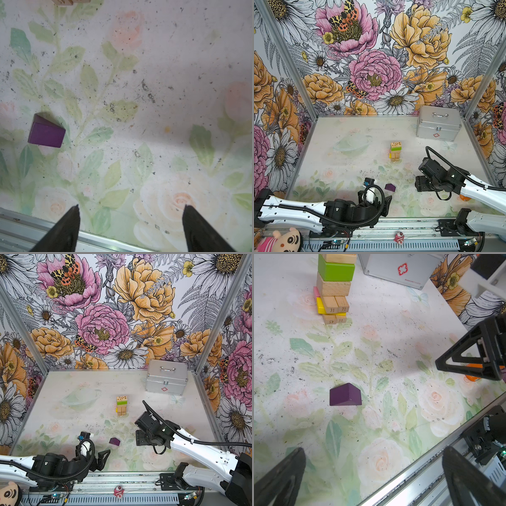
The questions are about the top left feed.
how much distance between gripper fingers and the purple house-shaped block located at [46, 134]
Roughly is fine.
17 centimetres

